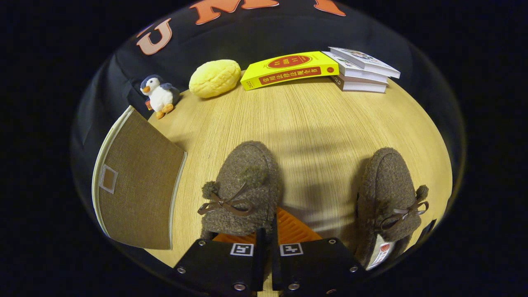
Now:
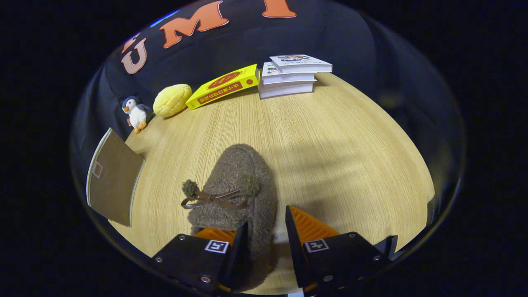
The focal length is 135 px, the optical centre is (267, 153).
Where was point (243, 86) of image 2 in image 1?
[322, 72]
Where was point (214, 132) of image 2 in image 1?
[307, 123]
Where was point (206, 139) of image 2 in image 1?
[298, 131]
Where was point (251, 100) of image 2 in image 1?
[331, 89]
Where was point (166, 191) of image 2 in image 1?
hidden
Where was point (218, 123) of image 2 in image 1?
[305, 112]
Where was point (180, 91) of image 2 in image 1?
[232, 66]
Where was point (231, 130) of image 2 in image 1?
[330, 124]
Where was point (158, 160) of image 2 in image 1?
[213, 156]
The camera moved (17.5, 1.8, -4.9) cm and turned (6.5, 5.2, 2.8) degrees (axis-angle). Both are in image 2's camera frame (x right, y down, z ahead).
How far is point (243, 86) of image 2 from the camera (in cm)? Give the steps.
Same point in image 1: (322, 72)
Lens distortion: too large to triangulate
Depth ≈ 35.0 cm
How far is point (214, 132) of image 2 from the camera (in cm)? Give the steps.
Same point in image 1: (307, 123)
Lens distortion: too large to triangulate
Depth ≈ 30.1 cm
